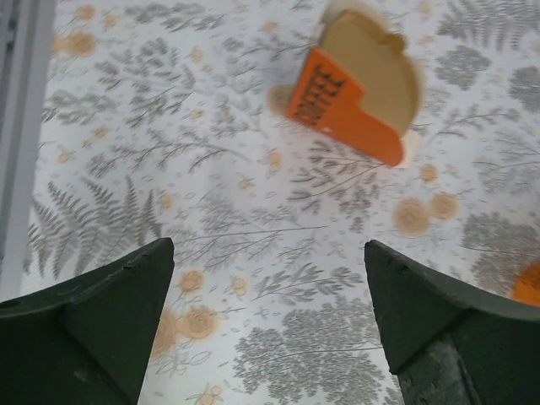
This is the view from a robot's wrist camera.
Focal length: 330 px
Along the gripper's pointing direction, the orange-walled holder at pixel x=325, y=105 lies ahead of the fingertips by 17 centimetres.
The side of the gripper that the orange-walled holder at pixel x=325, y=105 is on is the right.
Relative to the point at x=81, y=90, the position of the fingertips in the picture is lower.
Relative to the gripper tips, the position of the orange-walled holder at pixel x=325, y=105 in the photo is higher.
